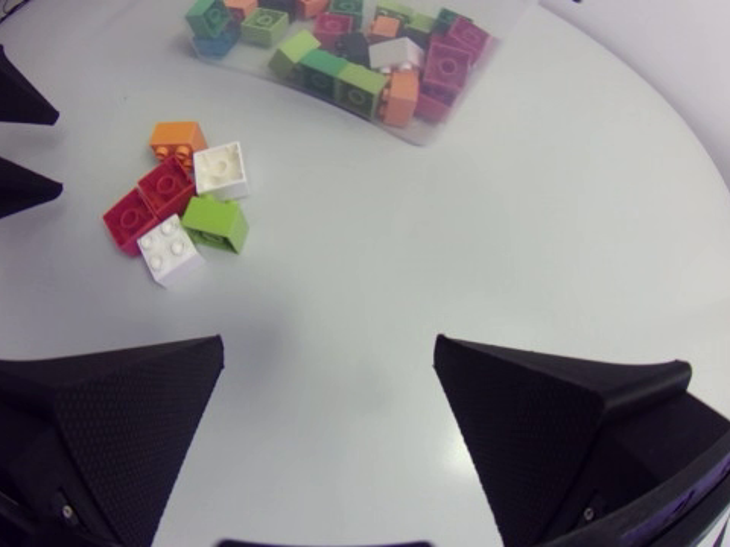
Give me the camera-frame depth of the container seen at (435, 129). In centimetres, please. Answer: 21.8 centimetres.
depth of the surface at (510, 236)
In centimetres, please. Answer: 23.6 centimetres.
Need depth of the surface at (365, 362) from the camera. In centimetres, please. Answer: 20.0 centimetres.
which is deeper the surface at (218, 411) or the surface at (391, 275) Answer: The surface at (391, 275).
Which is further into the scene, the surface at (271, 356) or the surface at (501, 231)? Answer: The surface at (501, 231).
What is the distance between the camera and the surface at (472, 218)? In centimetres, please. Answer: 23.5 centimetres.
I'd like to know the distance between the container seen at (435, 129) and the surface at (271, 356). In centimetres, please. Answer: 18.0 centimetres.
